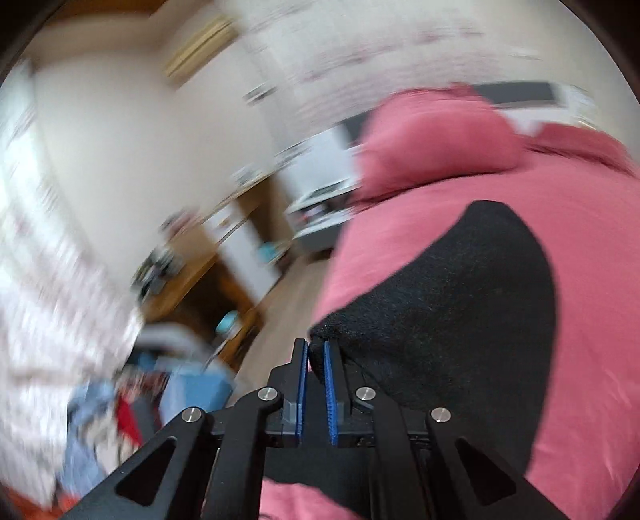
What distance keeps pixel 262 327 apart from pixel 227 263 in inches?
17.99

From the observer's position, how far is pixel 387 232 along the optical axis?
763 millimetres

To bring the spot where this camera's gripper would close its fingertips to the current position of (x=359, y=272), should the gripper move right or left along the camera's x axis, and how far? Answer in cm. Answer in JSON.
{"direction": "right", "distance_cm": 11.8}

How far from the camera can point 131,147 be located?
1.369 meters

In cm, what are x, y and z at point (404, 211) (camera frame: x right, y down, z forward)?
(32.8, -23.8, 84.1)

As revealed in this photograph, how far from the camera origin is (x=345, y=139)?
1.660 metres

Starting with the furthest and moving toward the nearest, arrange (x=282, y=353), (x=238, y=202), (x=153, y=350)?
(x=238, y=202), (x=282, y=353), (x=153, y=350)

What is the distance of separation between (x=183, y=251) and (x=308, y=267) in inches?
36.92

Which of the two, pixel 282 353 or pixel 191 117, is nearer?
pixel 282 353

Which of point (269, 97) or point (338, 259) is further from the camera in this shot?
point (269, 97)

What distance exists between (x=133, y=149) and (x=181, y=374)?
1787mm

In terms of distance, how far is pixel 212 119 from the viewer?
182.1cm

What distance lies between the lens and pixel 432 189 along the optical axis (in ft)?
2.968

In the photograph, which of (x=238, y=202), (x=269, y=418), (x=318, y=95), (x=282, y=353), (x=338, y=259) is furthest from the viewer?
(x=238, y=202)

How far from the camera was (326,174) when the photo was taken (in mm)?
1878

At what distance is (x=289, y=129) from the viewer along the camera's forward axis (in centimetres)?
176.9

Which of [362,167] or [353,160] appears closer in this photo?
[362,167]

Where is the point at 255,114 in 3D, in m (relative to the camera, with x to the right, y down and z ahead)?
(-0.507, -1.382, 1.740)

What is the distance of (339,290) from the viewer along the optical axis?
638 millimetres

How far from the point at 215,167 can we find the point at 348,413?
2.502 meters

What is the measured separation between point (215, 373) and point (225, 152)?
6.624ft

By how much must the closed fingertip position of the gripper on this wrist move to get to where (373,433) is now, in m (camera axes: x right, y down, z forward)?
(0.016, 0.011, -0.067)

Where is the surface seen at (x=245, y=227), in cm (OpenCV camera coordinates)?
(-46.8, -32.7, 159.5)

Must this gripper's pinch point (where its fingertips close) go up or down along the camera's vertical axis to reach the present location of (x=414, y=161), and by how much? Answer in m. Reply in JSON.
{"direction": "up", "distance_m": 0.537}

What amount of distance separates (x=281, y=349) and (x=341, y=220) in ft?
3.152

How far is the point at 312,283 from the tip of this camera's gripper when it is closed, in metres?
1.585

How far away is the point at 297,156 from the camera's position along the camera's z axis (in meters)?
1.830
